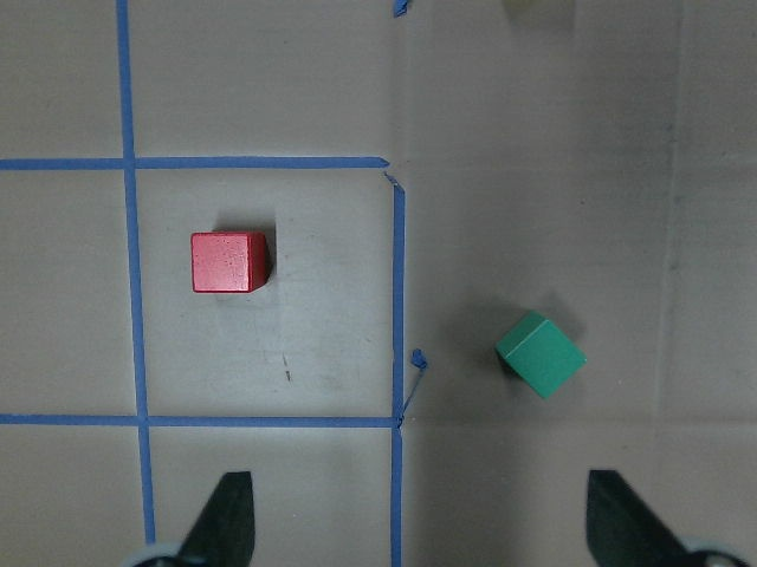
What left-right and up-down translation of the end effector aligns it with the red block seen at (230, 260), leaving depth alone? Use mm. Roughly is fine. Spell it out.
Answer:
Left: one hundred thirty-seven millimetres, up: forty-five millimetres
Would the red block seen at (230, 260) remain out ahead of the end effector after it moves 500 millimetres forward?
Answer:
No
